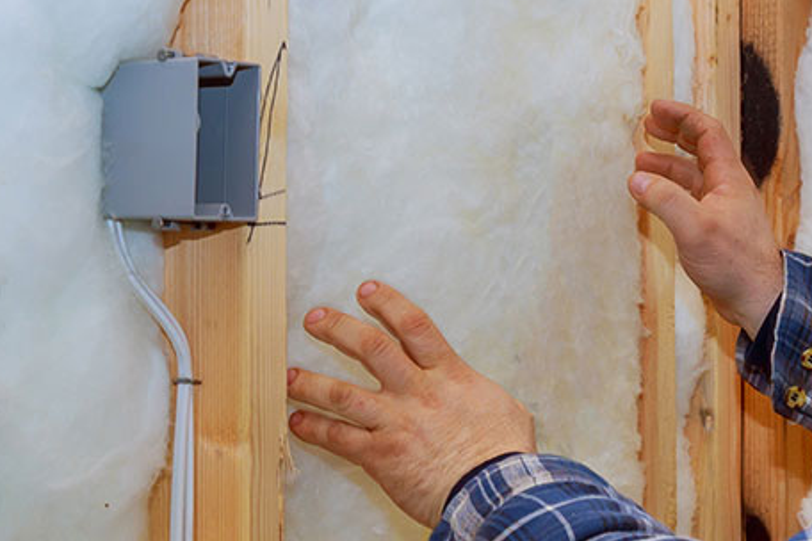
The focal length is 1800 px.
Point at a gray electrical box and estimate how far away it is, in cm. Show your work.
Location: (182, 141)
Endpoints: (171, 225), (193, 57)
Size in pixels = sqrt((193 - 171)^2 + (225 - 57)^2) = 169 px
Physical size: about 9.0 cm
Depth = focal length * physical size / size in pixels = 1800 * 9.0 / 169 = 95.9 cm
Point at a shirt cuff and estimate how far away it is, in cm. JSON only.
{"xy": [474, 513], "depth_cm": 90.6}
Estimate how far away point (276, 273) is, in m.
1.005
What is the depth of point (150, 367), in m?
0.991
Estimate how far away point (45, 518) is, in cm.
95.3
